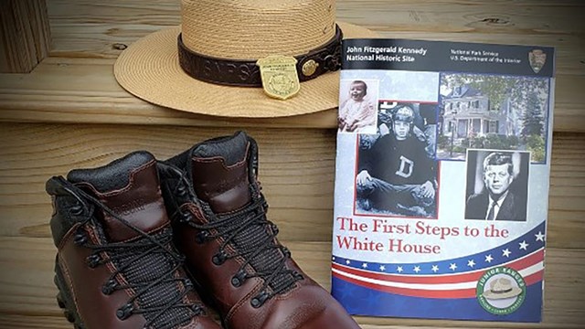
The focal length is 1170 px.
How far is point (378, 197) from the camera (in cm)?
118.0
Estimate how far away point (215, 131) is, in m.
1.206
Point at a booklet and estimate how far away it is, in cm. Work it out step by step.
Pixel: (441, 179)
Endpoints: (436, 316), (447, 42)
Span in the image = √((447 − 436)² + (316 − 42)²) = 274 px
True span ≈ 27.5 cm
Distance = focal length × true span ÷ span in the image = 1170 × 27.5 ÷ 274 = 117.4 cm
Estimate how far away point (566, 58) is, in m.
1.339
